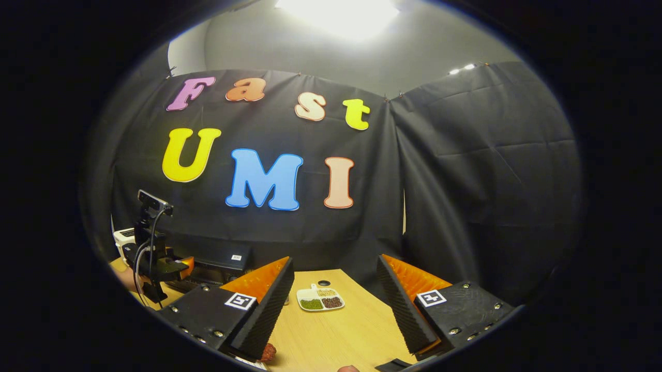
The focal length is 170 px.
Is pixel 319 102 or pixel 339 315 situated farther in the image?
pixel 319 102

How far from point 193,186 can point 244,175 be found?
0.278 metres

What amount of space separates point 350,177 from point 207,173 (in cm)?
74.1

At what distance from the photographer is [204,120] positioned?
2.044 ft

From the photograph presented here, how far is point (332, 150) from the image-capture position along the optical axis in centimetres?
87.3

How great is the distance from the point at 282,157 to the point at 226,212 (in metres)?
0.402

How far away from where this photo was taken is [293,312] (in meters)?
0.372

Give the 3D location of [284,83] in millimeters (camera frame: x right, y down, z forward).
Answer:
(-304, -761, 828)

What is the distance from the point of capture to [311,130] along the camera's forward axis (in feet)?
2.760

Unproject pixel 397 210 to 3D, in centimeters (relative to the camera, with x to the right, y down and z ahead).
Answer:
(37.8, 13.9, 90.3)

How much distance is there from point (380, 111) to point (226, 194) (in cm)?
115.1

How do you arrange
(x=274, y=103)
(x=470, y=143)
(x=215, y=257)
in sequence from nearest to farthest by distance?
1. (x=215, y=257)
2. (x=470, y=143)
3. (x=274, y=103)

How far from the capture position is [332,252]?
31.22 inches

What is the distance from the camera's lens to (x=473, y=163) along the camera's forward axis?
0.582m

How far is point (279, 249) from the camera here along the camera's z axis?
0.707 meters

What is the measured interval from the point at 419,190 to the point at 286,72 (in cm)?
123.8

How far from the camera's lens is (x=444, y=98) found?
2.331 feet

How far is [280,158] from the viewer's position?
75.7 centimetres

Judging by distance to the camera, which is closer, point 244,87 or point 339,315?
point 339,315

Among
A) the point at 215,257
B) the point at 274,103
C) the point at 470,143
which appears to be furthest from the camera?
the point at 274,103

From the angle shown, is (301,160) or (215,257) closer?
(215,257)

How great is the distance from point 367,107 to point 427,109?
0.422 metres

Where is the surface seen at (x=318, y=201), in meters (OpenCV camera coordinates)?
(-0.069, 0.066, 0.803)
